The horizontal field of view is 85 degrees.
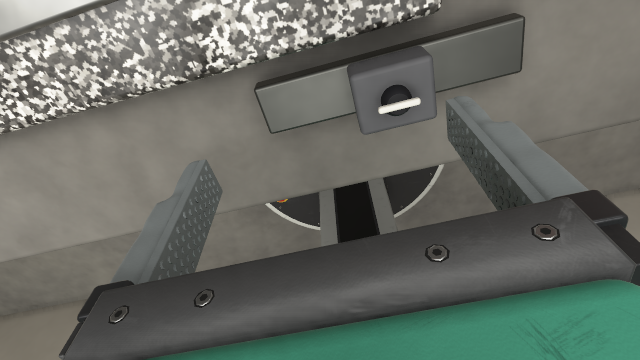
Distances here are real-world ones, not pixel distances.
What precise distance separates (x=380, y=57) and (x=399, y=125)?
5.3 cm

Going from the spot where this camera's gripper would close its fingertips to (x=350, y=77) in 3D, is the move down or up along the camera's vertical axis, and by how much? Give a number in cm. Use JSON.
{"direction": "up", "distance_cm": 5.9}

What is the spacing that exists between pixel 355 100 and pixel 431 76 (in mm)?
56

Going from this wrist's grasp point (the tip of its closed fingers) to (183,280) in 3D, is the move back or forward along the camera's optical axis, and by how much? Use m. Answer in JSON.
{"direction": "back", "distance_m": 0.081}

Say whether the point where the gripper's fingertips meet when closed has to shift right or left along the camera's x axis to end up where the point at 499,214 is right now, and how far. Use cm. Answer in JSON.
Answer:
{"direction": "right", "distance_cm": 3.5}

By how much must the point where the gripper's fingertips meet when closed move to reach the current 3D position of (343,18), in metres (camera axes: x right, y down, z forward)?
(0.015, -0.106, 0.098)

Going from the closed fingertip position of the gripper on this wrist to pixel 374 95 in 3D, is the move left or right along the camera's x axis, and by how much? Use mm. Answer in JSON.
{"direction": "right", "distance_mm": 37}

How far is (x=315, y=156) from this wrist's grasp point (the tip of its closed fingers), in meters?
0.20

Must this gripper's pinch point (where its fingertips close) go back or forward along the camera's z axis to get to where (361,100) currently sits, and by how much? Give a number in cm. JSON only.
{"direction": "forward", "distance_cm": 9.5}

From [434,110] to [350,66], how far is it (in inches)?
2.83

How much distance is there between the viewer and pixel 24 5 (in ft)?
0.80

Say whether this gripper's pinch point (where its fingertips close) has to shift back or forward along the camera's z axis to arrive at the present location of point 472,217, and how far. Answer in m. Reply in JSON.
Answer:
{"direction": "back", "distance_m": 0.089}

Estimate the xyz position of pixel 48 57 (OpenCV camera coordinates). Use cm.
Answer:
(-21.2, -9.6, 27.4)

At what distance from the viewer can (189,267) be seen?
0.13m

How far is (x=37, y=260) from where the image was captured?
1.54m

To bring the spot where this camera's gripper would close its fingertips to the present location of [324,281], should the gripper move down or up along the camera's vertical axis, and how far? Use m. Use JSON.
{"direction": "down", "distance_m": 0.036}

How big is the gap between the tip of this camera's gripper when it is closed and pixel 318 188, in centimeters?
22.3

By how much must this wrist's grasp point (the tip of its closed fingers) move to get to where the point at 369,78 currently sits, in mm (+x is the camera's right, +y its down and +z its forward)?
(33, -58, 85)

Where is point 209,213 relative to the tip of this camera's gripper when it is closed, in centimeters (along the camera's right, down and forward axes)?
(-5.2, 3.0, -0.9)

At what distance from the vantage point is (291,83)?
0.953 ft
